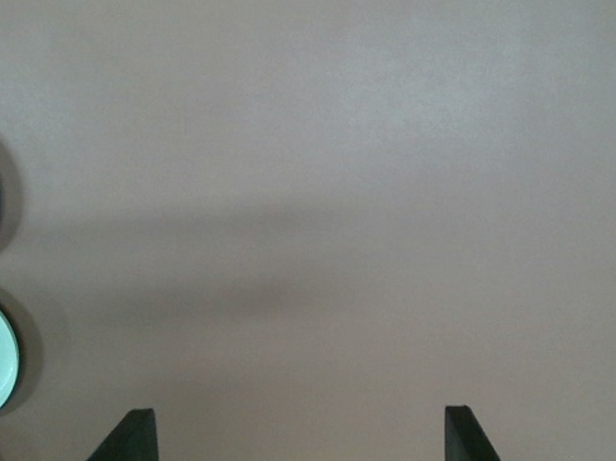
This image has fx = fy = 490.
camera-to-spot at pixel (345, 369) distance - 623 millimeters
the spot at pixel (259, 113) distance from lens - 571 millimeters
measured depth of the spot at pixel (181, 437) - 654 millimeters
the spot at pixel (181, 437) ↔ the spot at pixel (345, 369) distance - 240 millimeters
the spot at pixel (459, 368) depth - 613 millimeters
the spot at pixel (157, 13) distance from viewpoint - 557 millimeters
